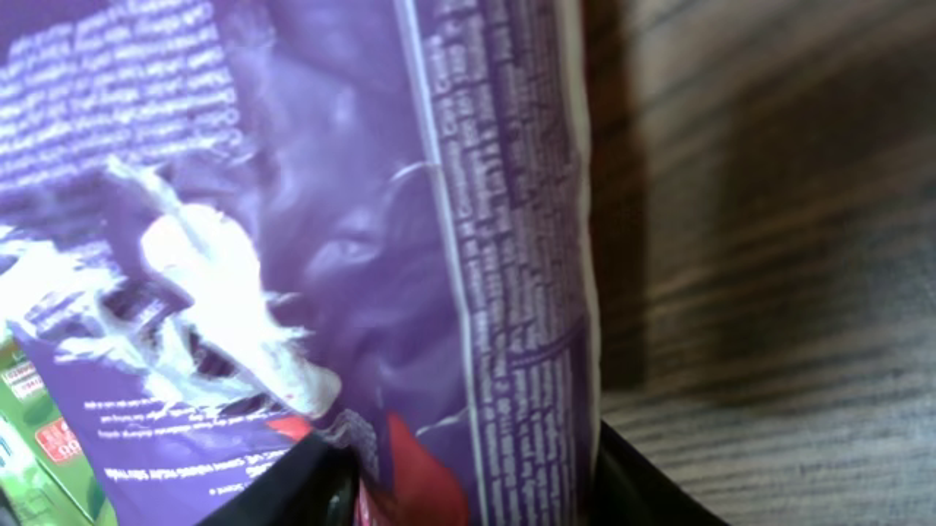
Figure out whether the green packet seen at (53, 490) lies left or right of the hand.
left
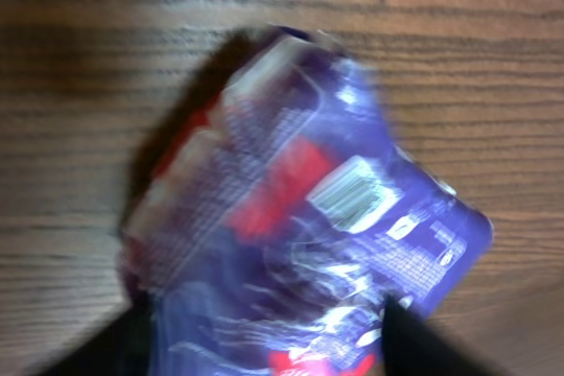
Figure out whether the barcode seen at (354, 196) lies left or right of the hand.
right
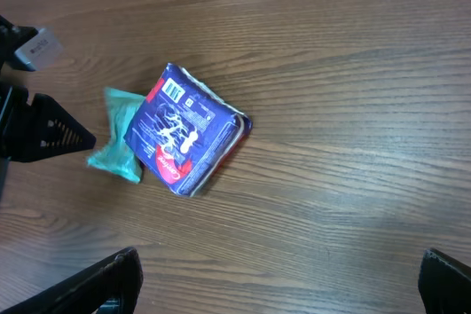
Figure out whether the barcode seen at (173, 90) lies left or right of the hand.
left
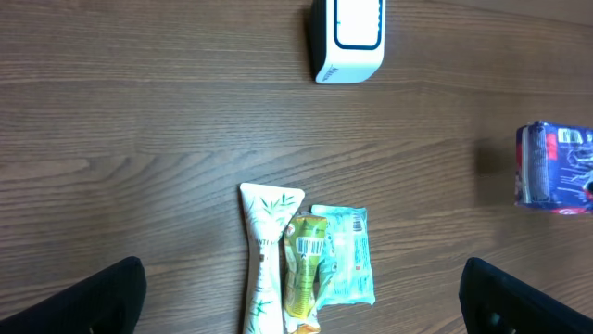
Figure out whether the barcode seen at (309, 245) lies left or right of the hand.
right
